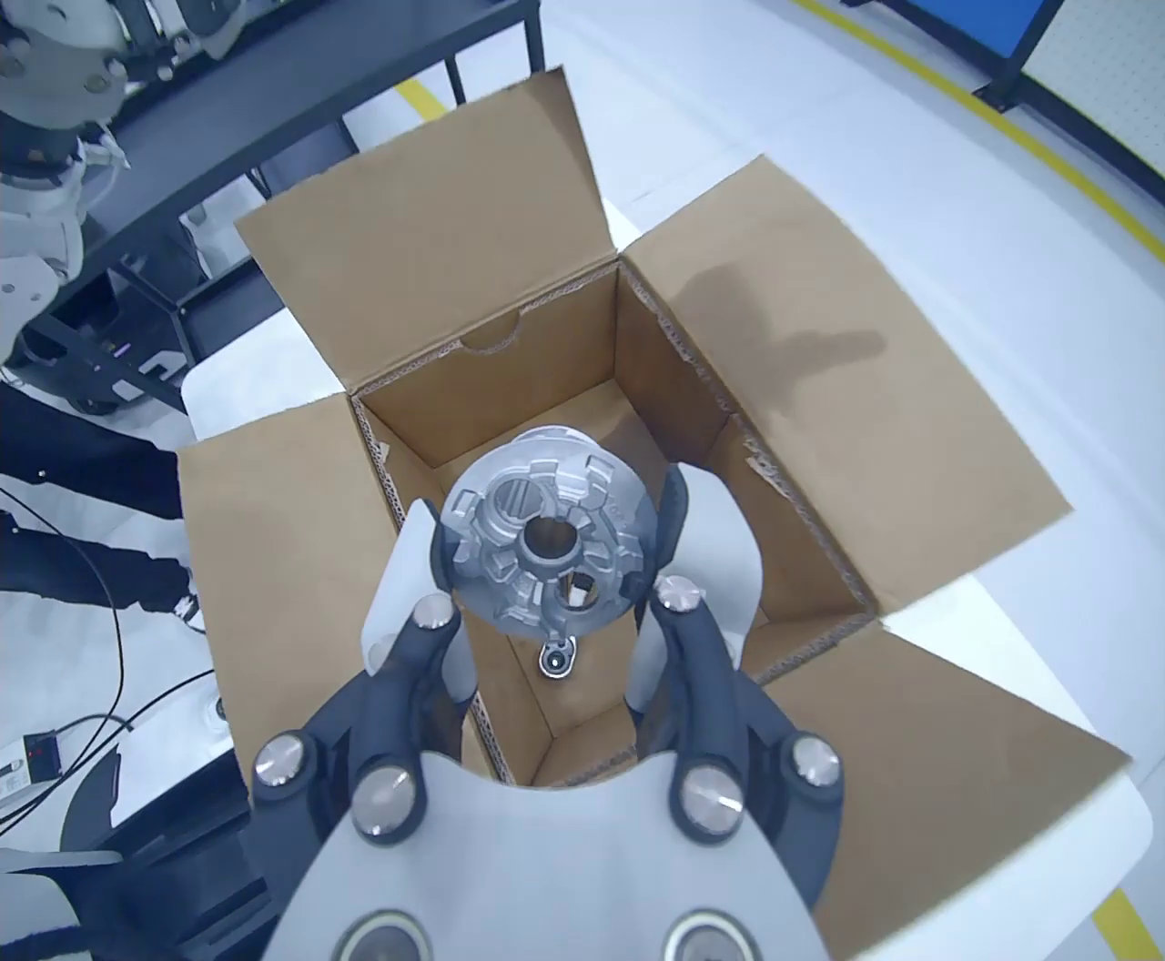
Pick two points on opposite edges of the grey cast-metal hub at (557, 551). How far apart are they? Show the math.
Real size ~ 5.4 cm
Endpoints: (499, 447), (600, 628)
Apparent size = sqrt((600 - 499)**2 + (628 - 447)**2) = 207 px
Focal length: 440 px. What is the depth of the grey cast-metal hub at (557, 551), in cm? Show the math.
Distance from the camera = focal length * real size / apparent size = 440 * 5.4 / 207 = 11.5 cm
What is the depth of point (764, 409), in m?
0.273
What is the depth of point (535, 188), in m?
0.294
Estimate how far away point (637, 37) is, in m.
1.608
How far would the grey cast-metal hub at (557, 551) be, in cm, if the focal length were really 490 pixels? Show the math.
Distance from the camera = focal length * real size / apparent size = 490 * 5.4 / 207 = 12.8 cm
